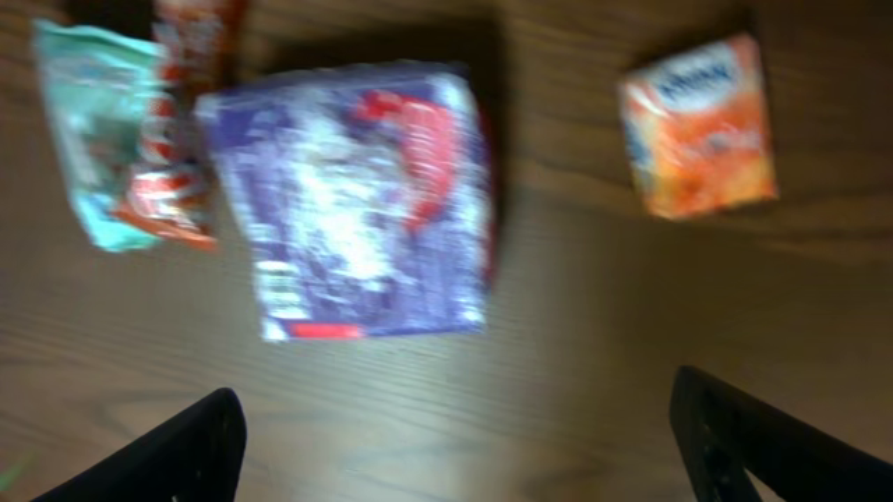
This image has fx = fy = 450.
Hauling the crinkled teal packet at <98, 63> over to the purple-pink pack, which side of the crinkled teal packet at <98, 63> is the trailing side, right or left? Left
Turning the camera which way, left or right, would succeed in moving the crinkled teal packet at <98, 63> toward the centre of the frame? Left
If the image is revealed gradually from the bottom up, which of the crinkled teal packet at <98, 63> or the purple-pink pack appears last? The crinkled teal packet
